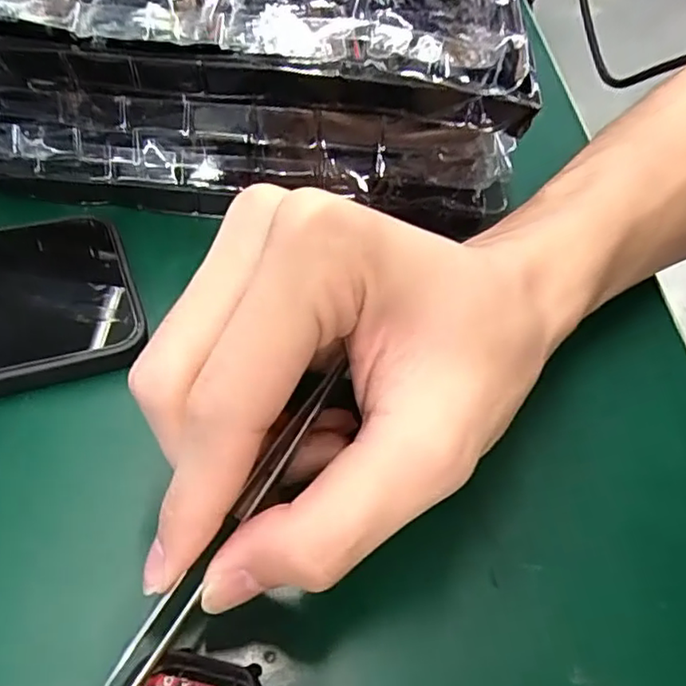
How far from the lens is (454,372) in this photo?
15.2 cm

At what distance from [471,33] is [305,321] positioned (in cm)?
18.0

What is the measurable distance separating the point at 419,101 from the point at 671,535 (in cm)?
17.1

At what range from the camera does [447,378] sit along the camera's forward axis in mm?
151

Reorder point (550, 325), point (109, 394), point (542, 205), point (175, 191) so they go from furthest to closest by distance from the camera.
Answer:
point (175, 191)
point (542, 205)
point (109, 394)
point (550, 325)

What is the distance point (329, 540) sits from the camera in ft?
0.453

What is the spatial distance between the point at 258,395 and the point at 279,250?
0.033 m

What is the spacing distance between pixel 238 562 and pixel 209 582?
0.010 m

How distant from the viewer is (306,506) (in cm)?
14.2

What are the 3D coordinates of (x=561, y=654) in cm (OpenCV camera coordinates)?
(6.0, 8.6, 17.1)

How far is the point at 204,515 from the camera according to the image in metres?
0.141

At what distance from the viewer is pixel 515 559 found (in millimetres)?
187

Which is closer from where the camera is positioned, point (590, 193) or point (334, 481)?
point (334, 481)

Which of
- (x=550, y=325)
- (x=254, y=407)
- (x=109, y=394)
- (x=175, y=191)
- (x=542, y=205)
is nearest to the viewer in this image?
(x=254, y=407)

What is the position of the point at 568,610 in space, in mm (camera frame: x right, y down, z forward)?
(64, 77, 179)

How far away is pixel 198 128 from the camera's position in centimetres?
24.3

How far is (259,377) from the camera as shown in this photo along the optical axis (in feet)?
0.451

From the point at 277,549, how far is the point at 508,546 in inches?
3.30

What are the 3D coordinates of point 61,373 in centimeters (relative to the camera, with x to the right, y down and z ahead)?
(-9.7, 1.1, 20.5)

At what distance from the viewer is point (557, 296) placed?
0.196 metres

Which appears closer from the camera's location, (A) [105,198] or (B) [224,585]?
(B) [224,585]

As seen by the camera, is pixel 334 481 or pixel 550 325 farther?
pixel 550 325

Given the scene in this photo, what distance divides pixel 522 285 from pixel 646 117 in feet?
0.490
